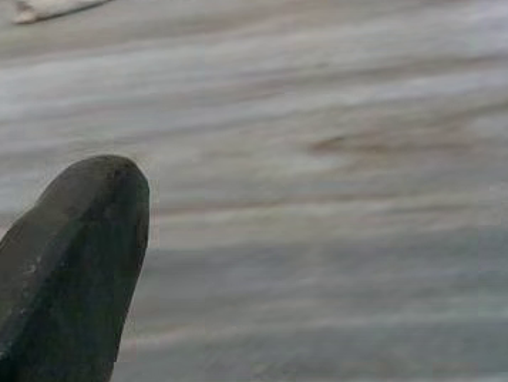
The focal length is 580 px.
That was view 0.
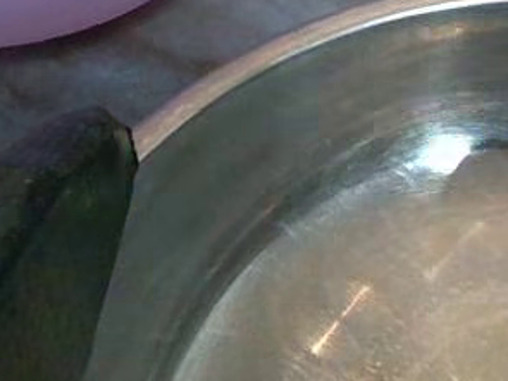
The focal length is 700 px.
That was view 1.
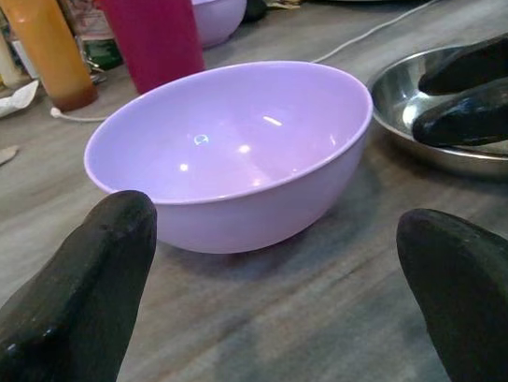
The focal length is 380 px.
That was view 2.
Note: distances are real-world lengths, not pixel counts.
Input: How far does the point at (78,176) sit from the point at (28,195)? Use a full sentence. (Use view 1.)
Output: The point at (78,176) lies at a distance from the point at (28,195) of about 7 mm.
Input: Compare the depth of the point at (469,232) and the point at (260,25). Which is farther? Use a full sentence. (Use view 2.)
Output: Of the point at (469,232) and the point at (260,25), the one with the larger depth is the point at (260,25).
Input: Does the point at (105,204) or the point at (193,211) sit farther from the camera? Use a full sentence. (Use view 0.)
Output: For the point at (105,204) versus the point at (193,211), the deeper object is the point at (193,211).
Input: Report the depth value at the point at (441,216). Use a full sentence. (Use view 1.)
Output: Measured from the camera, the point at (441,216) is 121 mm away.
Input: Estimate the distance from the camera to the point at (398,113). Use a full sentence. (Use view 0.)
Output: The distance from the camera to the point at (398,113) is 254 mm.
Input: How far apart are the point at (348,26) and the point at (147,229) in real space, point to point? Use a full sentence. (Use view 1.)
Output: The 3D distance between the point at (348,26) and the point at (147,229) comes to 46 mm.
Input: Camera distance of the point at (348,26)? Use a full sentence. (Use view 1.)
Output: The distance from the camera to the point at (348,26) is 111 mm.
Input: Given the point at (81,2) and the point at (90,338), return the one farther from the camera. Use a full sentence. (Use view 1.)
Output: Of the point at (81,2) and the point at (90,338), the one farther from the camera is the point at (81,2).
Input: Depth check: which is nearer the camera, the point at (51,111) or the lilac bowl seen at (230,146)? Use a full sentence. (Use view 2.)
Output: For the point at (51,111) versus the lilac bowl seen at (230,146), closer to the camera is the lilac bowl seen at (230,146).
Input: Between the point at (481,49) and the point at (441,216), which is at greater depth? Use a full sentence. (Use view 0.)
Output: Out of the point at (481,49) and the point at (441,216), the one further from the camera is the point at (481,49).
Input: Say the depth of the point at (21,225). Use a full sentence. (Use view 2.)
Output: Looking through the camera, the point at (21,225) is about 260 mm away.
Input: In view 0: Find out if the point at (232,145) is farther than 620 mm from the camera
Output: No.
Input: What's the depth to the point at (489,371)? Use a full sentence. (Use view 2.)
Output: In camera coordinates, the point at (489,371) has a depth of 67 mm.
